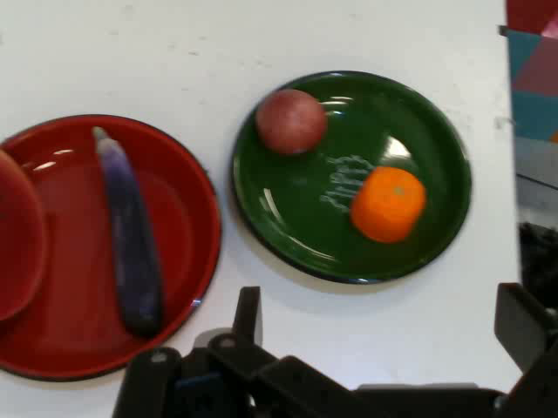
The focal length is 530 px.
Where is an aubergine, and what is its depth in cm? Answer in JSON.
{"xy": [132, 236], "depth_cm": 44.7}
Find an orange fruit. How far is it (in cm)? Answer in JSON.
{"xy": [388, 205], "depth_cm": 45.1}
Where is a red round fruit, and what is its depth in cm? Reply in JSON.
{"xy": [292, 120], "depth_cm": 47.8}
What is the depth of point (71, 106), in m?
0.54
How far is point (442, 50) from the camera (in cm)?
58.3
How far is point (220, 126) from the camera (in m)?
0.54
